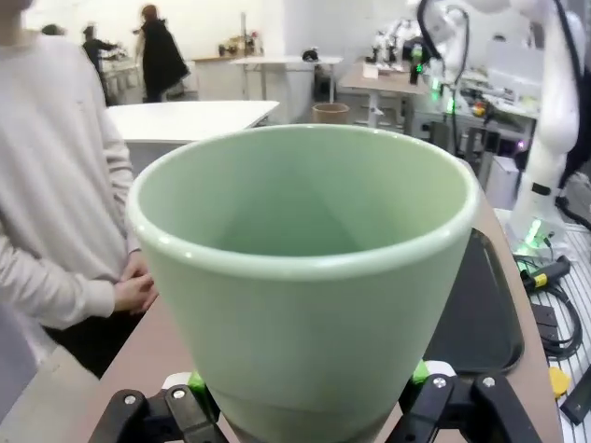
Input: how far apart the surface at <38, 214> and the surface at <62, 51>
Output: 12.5in.
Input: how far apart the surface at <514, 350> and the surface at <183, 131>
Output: 48.3in.
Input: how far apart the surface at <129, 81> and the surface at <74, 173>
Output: 209.2in.
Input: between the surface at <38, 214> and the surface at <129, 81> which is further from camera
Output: The surface at <129, 81>.
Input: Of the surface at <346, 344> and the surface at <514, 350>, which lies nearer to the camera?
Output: The surface at <346, 344>.
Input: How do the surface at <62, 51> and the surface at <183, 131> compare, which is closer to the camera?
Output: The surface at <62, 51>.
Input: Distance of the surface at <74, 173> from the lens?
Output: 20.2in.
